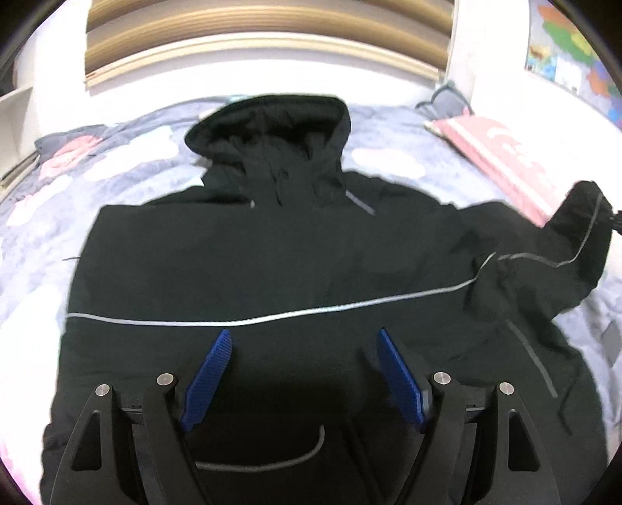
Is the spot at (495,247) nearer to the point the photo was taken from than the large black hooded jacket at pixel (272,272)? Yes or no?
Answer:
No
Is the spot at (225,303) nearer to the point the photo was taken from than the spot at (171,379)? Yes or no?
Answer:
No
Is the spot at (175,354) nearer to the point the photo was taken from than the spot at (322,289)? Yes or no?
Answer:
Yes
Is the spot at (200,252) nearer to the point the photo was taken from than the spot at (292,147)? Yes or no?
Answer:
Yes
